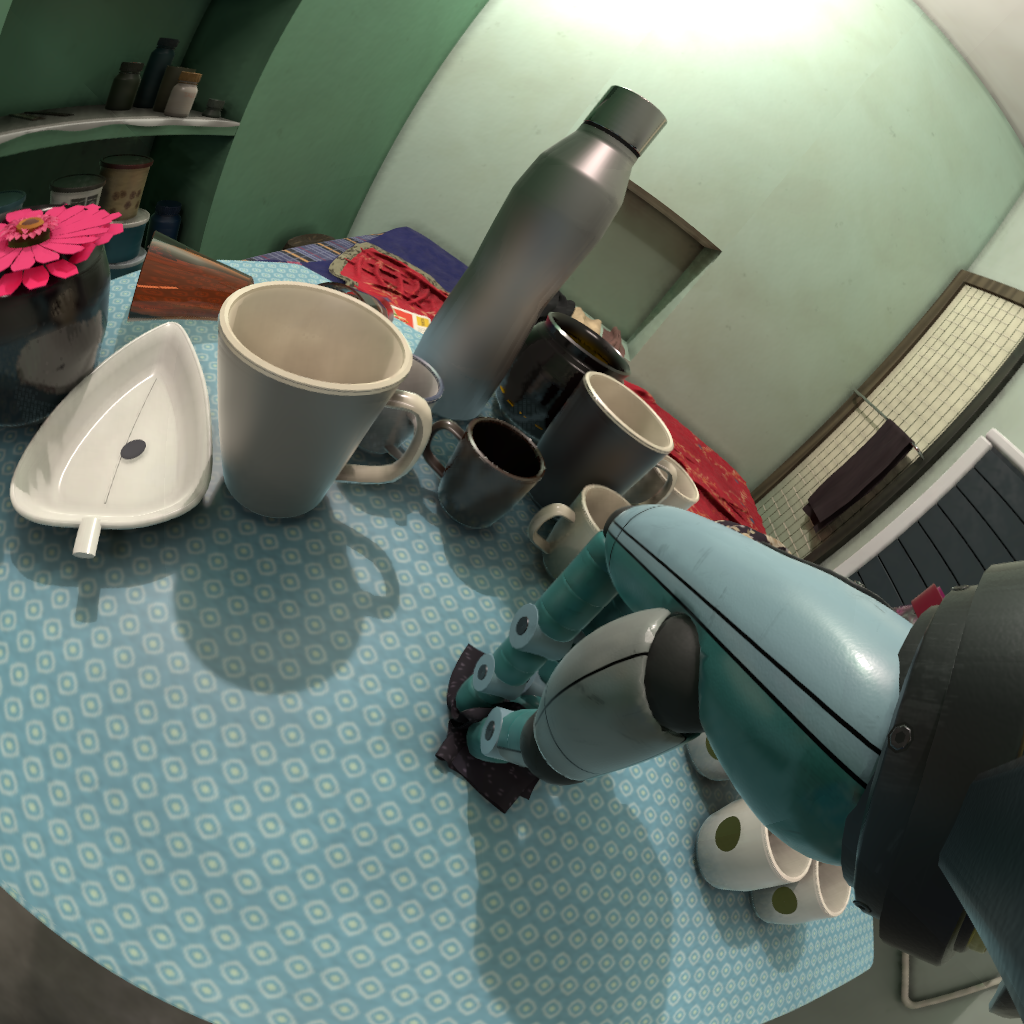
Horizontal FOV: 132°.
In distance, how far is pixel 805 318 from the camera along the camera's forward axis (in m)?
1.23

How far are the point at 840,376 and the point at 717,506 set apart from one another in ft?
2.74

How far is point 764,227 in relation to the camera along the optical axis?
1.08 metres

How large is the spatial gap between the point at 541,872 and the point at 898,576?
0.60 metres

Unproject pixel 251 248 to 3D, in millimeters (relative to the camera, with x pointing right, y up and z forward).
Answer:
(-705, 713, 906)

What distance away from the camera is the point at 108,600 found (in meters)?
0.12

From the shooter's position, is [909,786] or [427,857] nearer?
[909,786]

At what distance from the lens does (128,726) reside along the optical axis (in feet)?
0.34

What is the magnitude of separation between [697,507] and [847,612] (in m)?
1.14

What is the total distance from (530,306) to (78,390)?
0.28 metres

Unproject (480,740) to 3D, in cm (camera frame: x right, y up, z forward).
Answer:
(-1.3, -9.1, 16.0)

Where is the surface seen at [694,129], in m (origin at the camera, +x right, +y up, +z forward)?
(0.575, 1.205, 0.942)

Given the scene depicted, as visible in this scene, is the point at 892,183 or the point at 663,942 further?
the point at 892,183

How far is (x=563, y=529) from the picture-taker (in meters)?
0.27

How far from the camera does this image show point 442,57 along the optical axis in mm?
885

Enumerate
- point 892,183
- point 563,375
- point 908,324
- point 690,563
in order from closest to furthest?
point 690,563, point 563,375, point 892,183, point 908,324

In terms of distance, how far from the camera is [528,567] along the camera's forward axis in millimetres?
280

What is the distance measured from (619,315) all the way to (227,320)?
176.4 cm

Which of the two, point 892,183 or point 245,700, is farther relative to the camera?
point 892,183

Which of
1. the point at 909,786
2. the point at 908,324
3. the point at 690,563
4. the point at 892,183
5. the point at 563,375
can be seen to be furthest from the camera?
the point at 908,324

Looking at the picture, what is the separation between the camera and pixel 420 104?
3.353 ft

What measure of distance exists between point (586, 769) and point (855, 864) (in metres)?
0.07

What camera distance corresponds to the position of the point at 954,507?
387 millimetres
